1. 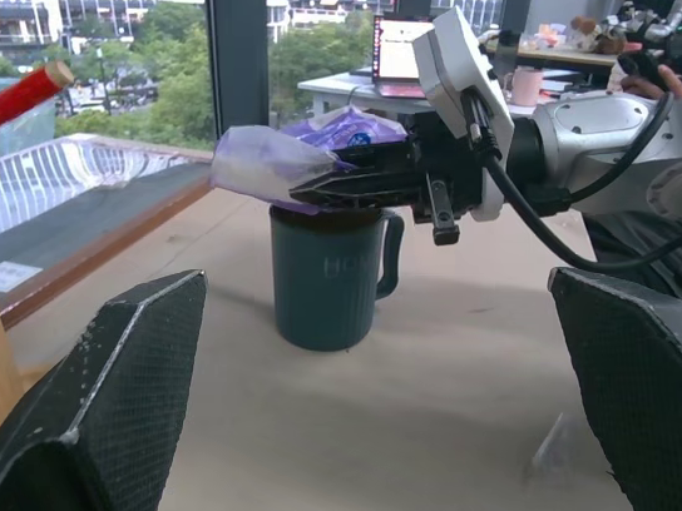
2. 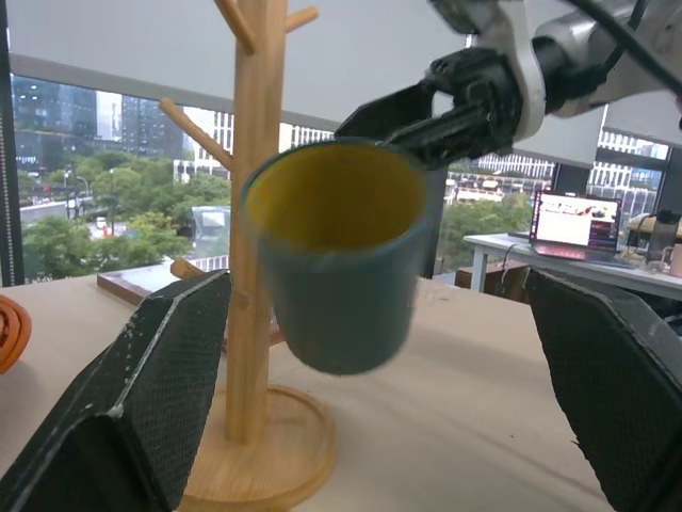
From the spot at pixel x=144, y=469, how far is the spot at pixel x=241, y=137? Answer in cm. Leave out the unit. 20.0
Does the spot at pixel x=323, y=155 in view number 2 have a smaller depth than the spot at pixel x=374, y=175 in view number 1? Yep
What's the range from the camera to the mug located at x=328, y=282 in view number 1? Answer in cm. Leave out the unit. 32.7
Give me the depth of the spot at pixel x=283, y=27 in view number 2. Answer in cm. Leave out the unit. 22.8
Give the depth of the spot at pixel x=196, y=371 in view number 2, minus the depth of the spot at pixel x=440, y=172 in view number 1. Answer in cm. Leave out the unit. -18.6
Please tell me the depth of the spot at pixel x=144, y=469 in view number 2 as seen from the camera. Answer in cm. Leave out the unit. 6.0
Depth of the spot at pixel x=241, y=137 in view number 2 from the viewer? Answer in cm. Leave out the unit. 23.3
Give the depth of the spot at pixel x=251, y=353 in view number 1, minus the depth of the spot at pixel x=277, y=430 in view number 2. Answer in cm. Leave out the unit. 5.9
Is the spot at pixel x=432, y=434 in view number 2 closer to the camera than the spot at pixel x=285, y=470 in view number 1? Nope
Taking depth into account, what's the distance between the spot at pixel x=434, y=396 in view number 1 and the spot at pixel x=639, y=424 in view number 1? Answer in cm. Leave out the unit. 25.0
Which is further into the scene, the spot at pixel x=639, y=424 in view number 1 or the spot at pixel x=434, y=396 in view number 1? spot at pixel x=434, y=396 in view number 1
